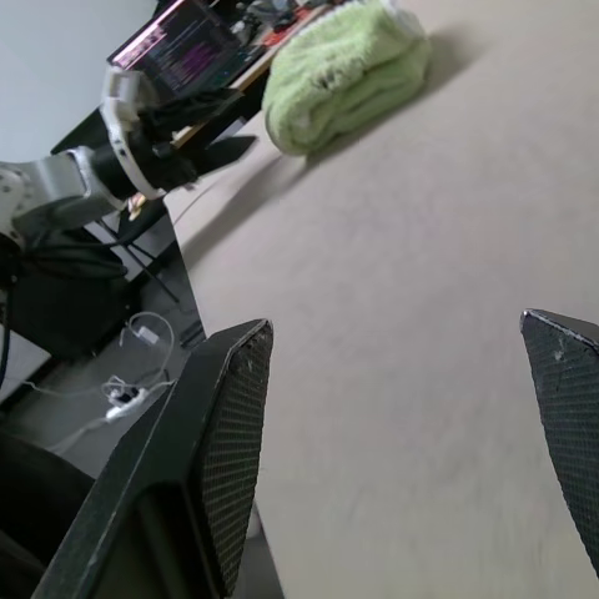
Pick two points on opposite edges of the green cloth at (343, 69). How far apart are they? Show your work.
Actual size ≈ 13.6 cm
Edges: (265, 114), (419, 27)
Size in the image = √((419 - 265)² + (114 - 27)²) = 177 px
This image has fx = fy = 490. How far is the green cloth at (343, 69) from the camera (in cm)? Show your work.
Distance from the camera = focal length × actual size / size in the image = 490 × 13.6 / 177 = 37.6 cm
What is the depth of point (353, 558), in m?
0.163
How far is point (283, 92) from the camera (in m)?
0.388
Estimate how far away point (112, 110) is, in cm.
38.0
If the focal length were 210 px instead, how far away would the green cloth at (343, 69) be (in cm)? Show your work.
Distance from the camera = focal length × actual size / size in the image = 210 × 13.6 / 177 = 16.1 cm
